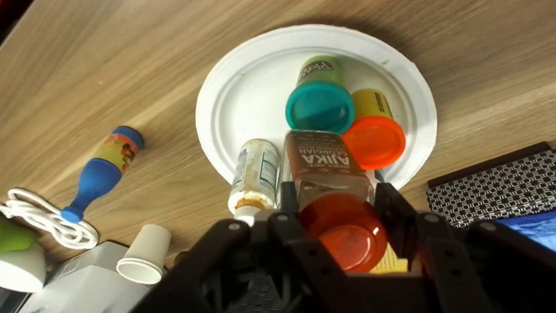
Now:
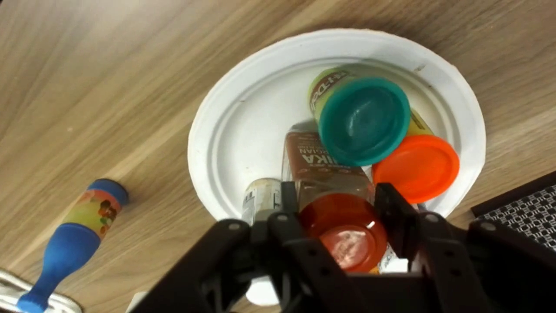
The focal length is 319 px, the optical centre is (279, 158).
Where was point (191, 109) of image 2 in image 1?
[201, 76]
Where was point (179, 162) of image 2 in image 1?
[188, 118]
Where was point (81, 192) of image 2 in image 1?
[107, 135]
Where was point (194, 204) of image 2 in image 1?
[198, 154]
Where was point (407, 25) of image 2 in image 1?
[380, 25]
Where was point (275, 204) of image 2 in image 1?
[263, 160]
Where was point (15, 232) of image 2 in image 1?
[48, 163]
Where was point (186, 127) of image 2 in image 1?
[196, 90]
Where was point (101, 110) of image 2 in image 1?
[127, 69]
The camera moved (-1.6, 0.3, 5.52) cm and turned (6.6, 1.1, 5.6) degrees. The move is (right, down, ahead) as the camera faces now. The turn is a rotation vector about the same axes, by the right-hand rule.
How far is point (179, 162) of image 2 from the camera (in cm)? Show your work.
In image 1: (188, 118)
Lens distortion: small
Without the rotation = (188, 118) rotated by (-6.6, -1.1, -5.6) degrees = (180, 164)
Disparity in y = 164 - 162 = 2 px, too small to triangulate
Estimated depth ≈ 26.9 cm
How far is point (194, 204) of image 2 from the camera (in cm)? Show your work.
In image 1: (198, 154)
Lens distortion: small
Without the rotation = (198, 154) rotated by (-6.6, -1.1, -5.6) degrees = (193, 199)
Disparity in y = 199 - 204 = -5 px, too small to triangulate
Estimated depth ≈ 30.0 cm
